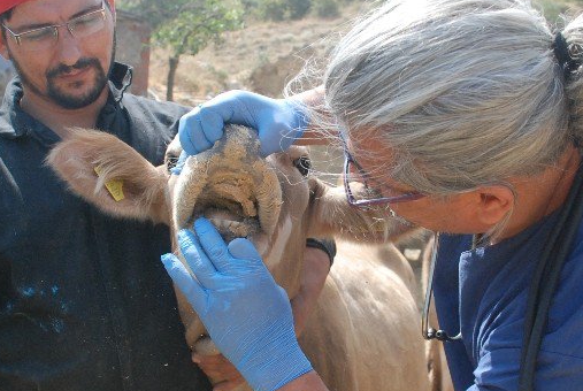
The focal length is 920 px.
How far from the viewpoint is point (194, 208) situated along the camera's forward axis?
88.7 inches

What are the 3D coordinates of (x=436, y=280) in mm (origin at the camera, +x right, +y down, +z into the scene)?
(354, 207, 2228)

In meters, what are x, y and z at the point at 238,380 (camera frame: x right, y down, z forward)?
(-0.14, 0.49, 2.46)

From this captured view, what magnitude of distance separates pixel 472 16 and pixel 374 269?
316 cm

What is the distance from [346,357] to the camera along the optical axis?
3260 mm

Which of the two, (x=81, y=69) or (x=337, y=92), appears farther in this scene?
(x=81, y=69)

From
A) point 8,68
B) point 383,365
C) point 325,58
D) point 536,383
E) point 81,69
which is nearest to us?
point 536,383

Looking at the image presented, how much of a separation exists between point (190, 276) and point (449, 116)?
0.80 m

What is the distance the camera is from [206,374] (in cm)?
251

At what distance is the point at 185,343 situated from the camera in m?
2.52

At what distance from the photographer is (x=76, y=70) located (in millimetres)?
2603

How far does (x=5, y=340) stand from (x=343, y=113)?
3.97 ft

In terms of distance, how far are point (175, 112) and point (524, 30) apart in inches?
61.4

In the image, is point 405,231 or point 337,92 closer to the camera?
point 337,92

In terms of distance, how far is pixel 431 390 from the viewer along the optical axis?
5.45m

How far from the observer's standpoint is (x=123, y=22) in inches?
945

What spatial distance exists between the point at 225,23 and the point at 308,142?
23453 millimetres

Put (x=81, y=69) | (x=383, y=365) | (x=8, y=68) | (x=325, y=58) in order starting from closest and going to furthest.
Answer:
1. (x=325, y=58)
2. (x=81, y=69)
3. (x=383, y=365)
4. (x=8, y=68)

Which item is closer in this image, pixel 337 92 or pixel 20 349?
pixel 337 92

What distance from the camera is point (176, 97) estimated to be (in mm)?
22818

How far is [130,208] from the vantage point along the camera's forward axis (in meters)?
2.46

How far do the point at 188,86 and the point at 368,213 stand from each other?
22.9m

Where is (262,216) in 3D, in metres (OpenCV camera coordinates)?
(-0.07, 0.05, 2.29)
